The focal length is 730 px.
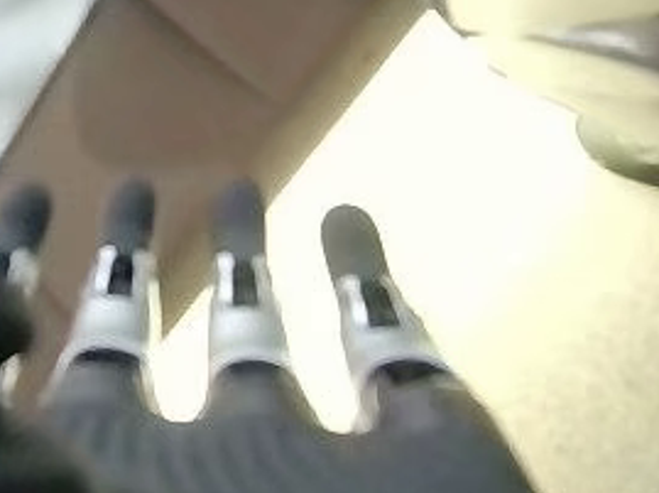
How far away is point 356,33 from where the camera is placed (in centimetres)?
44.4

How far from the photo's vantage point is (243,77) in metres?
0.442

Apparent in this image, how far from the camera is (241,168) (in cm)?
46.6

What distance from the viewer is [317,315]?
603mm

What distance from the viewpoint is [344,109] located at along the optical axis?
0.493m

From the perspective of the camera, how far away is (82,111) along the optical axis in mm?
464

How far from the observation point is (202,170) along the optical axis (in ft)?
1.515
